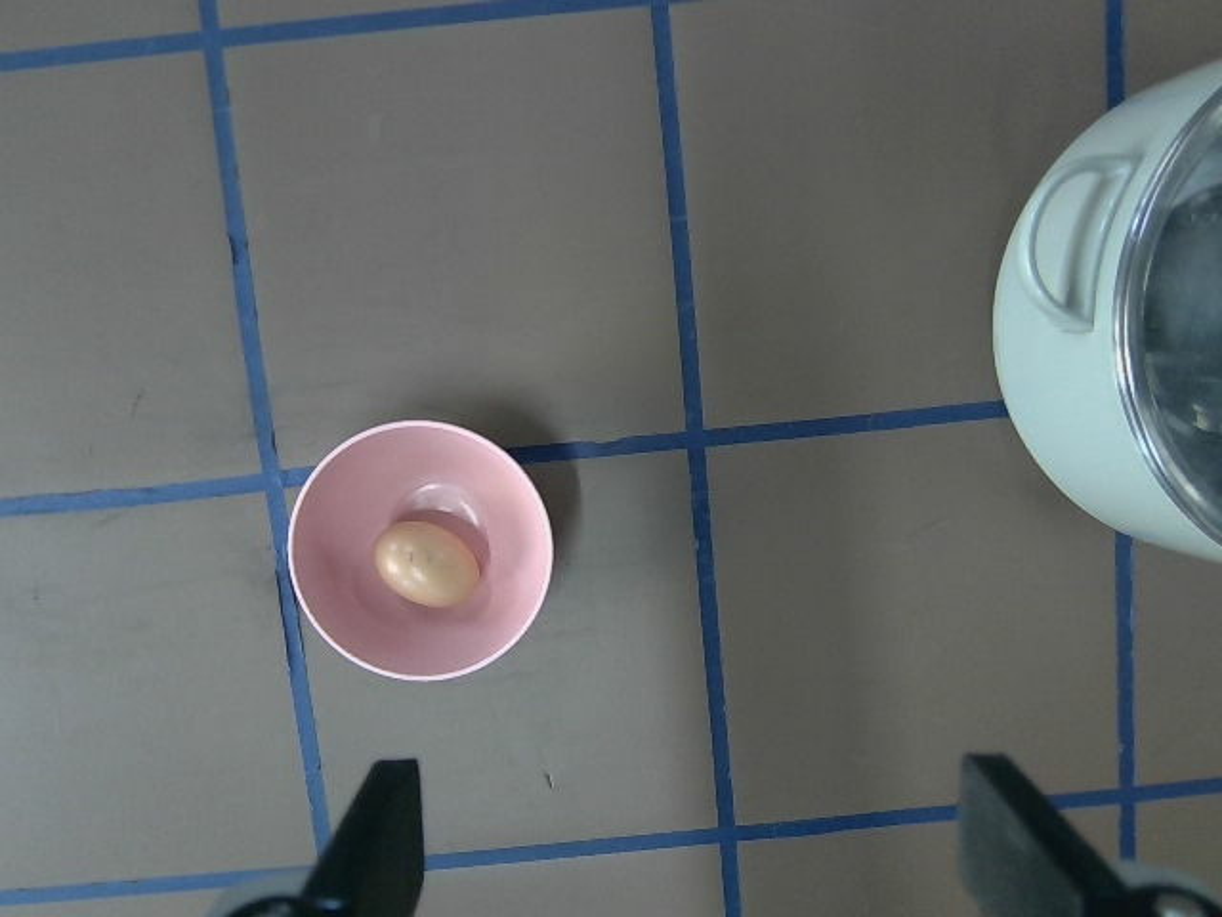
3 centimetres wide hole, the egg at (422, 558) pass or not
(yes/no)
no

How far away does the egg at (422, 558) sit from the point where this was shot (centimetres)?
about 47.2 centimetres

